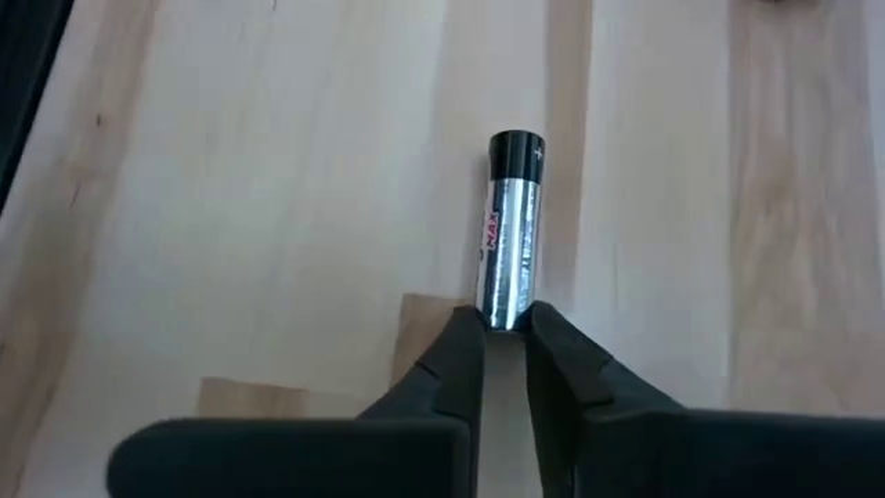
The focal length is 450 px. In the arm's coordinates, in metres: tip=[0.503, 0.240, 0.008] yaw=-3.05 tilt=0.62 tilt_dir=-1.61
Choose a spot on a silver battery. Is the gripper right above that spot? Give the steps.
Silver battery: at (508, 234)
Where the gripper would land: (492, 327)
Error right in the picture ≈ 0.001 m
Error up in the picture ≈ 0.018 m
Picture right, in the arm's axes = (cos(yaw), sin(yaw)) = (cos(-3.05), sin(-3.05)) = (-0.996, -0.091)
Picture up, in the arm's axes = (-sin(yaw), cos(yaw)) = (0.091, -0.996)
Move = error right × picture right + error up × picture up = 0.001 × (-0.996, -0.091) + 0.018 × (0.091, -0.996) = (0.001, -0.018) m
Goal = tip + move = (0.503, 0.240) + (0.001, -0.018) = (0.504, 0.222) m
Length of the move = √(0.001² + (-0.018)²) = 0.018 m
Lined up (within 0.02 m)? 0.018 < 0.02, so yes
